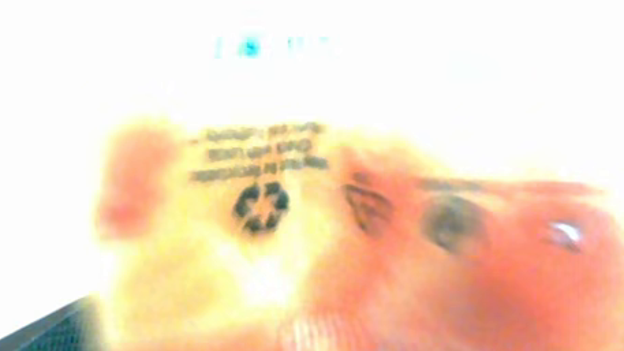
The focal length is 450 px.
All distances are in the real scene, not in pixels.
Q: Can you estimate how far the spot at (464, 68) is from the spot at (385, 8)? Tell me briefly.
A: 3.6 cm or so.
Q: Based on this photo, what's the distance between the spot at (70, 141) and the spot at (41, 100)? Tell me briefly.
A: About 1.6 cm, straight-line.
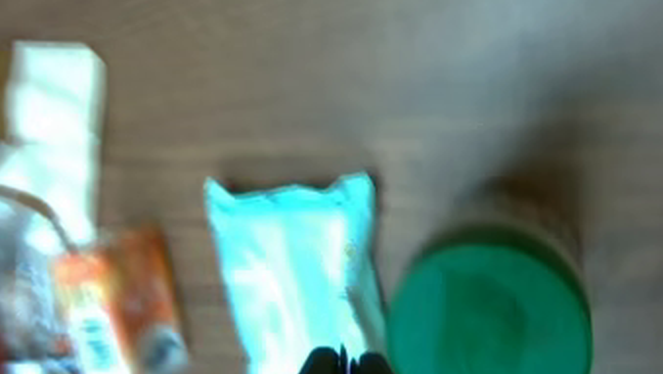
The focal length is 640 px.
Q: Can you estimate how far the spot at (654, 118) is from the green lid at pixel (489, 333)? Tell me briefly.
A: 11.9 cm or so.
Q: Based on this photo, what's the distance between the spot at (284, 365) and the teal packet at pixel (292, 280)? Tell me briefly.
A: About 4.4 cm, straight-line.
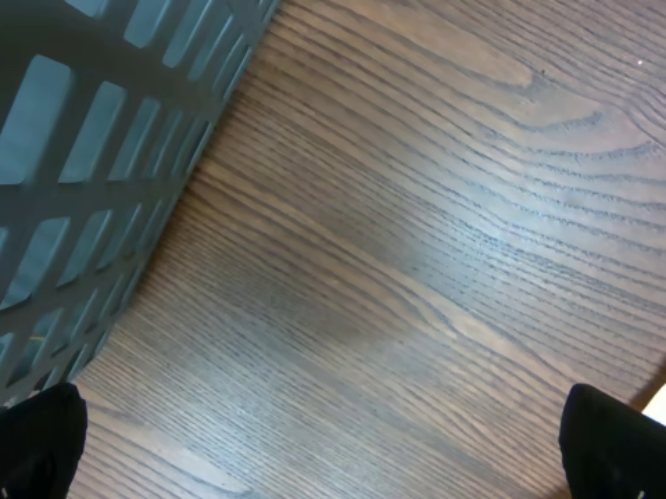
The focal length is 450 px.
Q: Can you estimate how far the grey basket at pixel (24, 180) is from the spot at (125, 297)? Tell me briefly.
A: 16.3 cm or so.
Q: Based on this photo, what's the distance between the spot at (364, 311) and the spot at (430, 83)? Tell me briefly.
A: About 12.6 cm, straight-line.
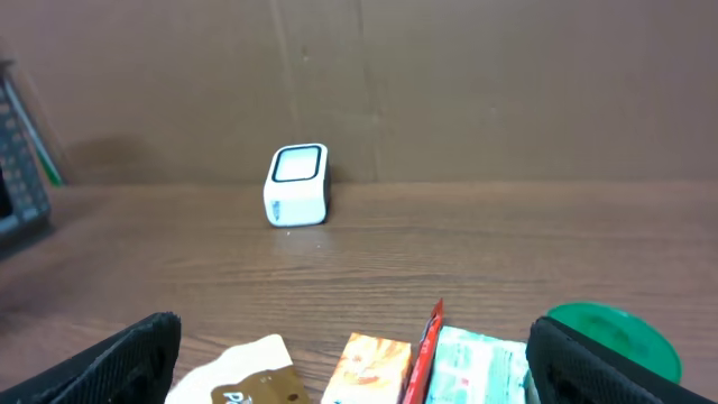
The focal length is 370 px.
Q: Can you estimate how far the orange box at pixel (365, 365) is from the scanner at pixel (298, 184)? Tell me briefly.
A: 30.0 cm or so.
Q: Based on this photo, what's the distance between the spot at (588, 49) and the spot at (689, 216)? Tell me briefly.
A: About 24.1 cm, straight-line.
